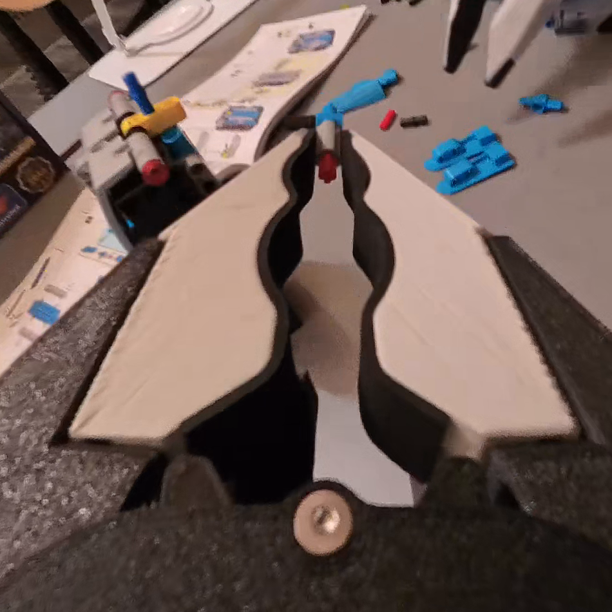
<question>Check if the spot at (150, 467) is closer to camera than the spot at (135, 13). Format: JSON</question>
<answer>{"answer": true}</answer>
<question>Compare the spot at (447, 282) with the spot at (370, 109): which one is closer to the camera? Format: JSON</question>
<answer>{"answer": "spot at (447, 282)"}</answer>
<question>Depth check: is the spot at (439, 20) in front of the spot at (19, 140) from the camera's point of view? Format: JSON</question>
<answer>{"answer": true}</answer>
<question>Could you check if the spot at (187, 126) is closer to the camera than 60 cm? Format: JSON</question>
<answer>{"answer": true}</answer>
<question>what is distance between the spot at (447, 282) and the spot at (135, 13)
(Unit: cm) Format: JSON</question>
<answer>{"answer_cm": 333.2}</answer>
